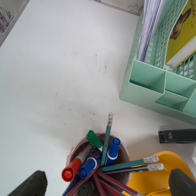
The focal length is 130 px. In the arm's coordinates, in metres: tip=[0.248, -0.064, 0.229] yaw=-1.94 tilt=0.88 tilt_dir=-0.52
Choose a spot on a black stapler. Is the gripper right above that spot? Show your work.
Black stapler: pixel (182, 135)
Where the gripper would land: (95, 167)
Gap right in the image ≈ 0.216 m
Gap up in the image ≈ 0.061 m
Image right, in the arm's axes = (cos(yaw), sin(yaw)) = (cos(-1.94), sin(-1.94)) = (-0.361, -0.933)
Image up, in the arm's axes = (-sin(yaw), cos(yaw)) = (0.933, -0.361)
Move = gap right · image right + gap up · image up = 0.216 · (-0.361, -0.933) + 0.061 · (0.933, -0.361) = (-0.021, -0.224) m
Target = tip + move = (0.248, -0.064) + (-0.021, -0.224) = (0.227, -0.288) m
Length of the move = √((-0.021)² + (-0.224)²) = 0.225 m
Lined up (within 0.02 m)? 0.225 ≥ 0.02, so no
